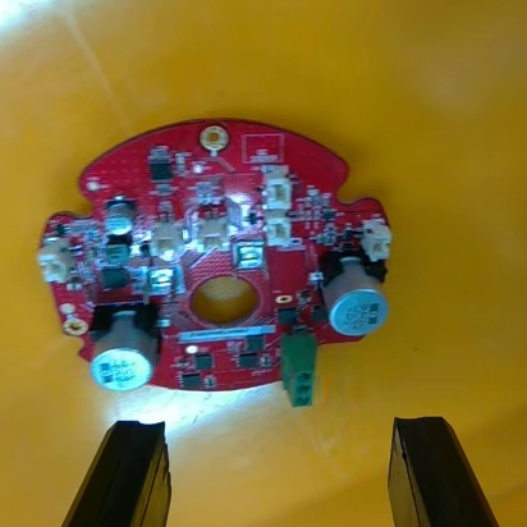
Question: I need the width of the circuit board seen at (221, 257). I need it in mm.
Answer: about 89 millimeters

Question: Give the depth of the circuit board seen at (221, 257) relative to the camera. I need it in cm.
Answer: about 13.4 centimeters

